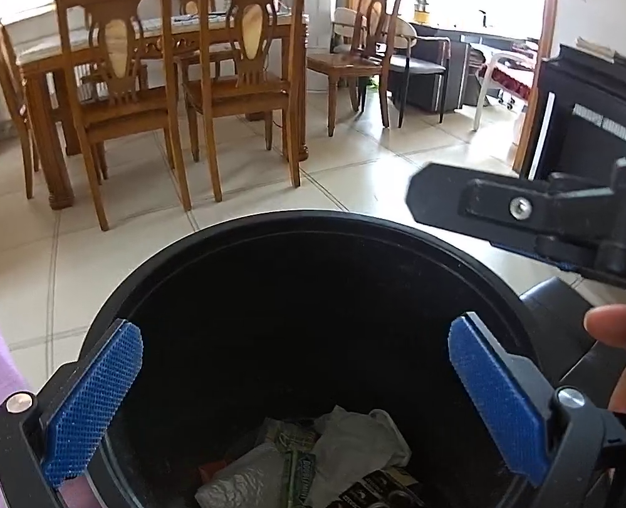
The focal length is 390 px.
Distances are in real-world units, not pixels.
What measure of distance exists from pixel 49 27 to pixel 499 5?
465.7 centimetres

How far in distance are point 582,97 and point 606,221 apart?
65.03 inches

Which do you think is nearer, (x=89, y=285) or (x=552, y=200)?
(x=552, y=200)

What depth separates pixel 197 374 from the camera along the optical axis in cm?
31.3

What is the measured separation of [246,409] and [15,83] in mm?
2058

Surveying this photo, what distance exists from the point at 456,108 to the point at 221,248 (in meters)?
3.293

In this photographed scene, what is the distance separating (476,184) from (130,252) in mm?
1537

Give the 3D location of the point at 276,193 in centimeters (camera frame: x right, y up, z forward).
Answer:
(-17.3, 28.7, 183.1)

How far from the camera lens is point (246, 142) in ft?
7.527

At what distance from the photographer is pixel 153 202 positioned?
1720 millimetres

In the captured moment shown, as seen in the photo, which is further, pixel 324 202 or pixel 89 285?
pixel 324 202

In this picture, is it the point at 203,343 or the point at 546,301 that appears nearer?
the point at 203,343

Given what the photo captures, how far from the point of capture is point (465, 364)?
107 mm

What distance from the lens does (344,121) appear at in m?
2.686

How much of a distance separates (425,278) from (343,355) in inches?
4.80

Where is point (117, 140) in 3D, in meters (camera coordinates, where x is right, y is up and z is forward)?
(-1.314, 0.742, 2.290)

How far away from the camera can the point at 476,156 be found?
2.363m

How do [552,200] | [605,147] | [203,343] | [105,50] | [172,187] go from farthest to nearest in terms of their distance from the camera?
[172,187] > [605,147] > [105,50] > [203,343] > [552,200]

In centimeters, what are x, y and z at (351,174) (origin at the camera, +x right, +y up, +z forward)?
(20.6, 42.4, 203.8)

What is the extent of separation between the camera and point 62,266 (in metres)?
1.326

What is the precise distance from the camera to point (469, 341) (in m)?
0.106

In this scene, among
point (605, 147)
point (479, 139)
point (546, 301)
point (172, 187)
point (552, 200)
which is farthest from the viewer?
point (479, 139)

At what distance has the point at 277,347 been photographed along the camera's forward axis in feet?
1.197
